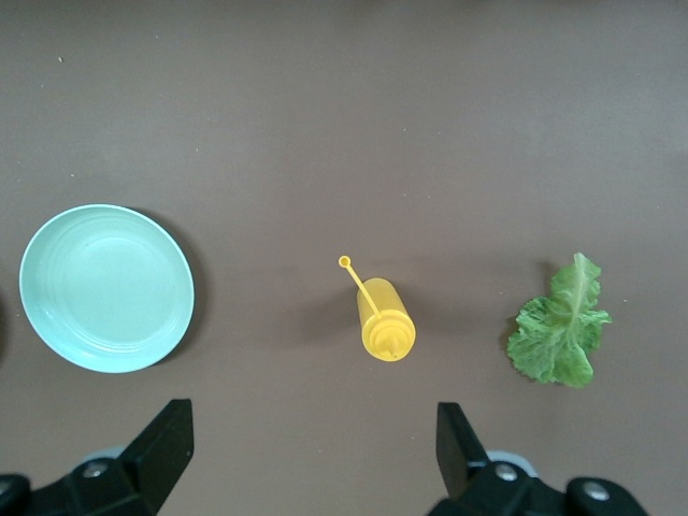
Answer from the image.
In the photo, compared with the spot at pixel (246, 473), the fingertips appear higher.
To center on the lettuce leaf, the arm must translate right.
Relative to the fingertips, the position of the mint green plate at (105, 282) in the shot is higher.
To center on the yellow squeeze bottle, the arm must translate right.
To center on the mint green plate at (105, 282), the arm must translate left.
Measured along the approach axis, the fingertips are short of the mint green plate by 334mm.
